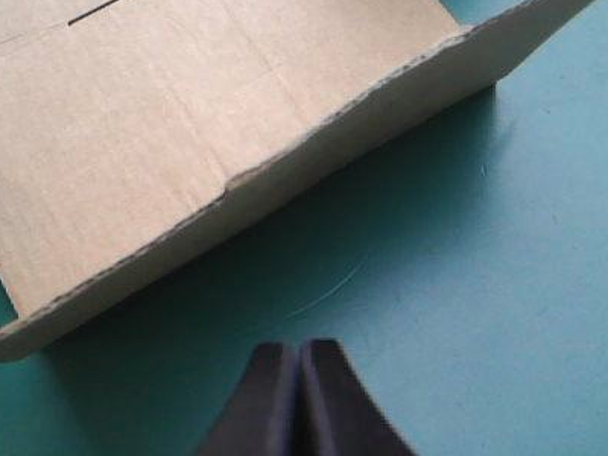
[request] How far away from the viewer does the surface at 598,388 sit? [inches] Round it.
[reply] Roughly 9 inches.
[request] How far away from the viewer does the surface at 14,260 sit? [inches] Round it.
[reply] Roughly 9 inches.
[request] How far away from the viewer does the surface at 116,12 sit? [inches] Round it.
[reply] Roughly 11 inches.
